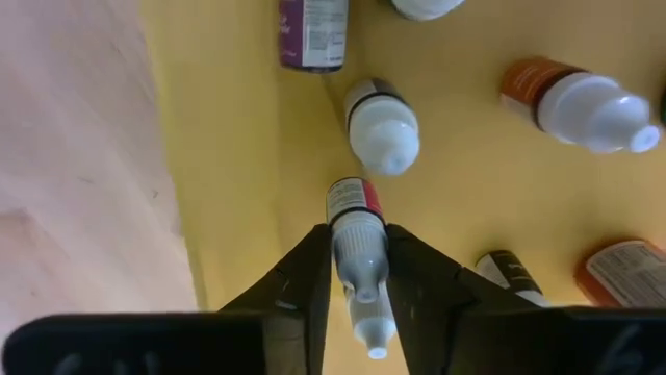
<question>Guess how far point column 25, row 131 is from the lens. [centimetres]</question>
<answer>Approximately 12.1 centimetres</answer>
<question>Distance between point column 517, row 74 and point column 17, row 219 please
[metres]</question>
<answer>Approximately 0.198 metres</answer>
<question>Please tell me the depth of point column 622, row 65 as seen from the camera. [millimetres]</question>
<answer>Approximately 112 millimetres</answer>
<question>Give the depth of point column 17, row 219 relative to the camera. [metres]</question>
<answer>Approximately 0.138 metres</answer>
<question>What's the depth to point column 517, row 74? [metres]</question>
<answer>Approximately 0.106 metres</answer>
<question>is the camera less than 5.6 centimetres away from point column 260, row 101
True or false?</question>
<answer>False</answer>
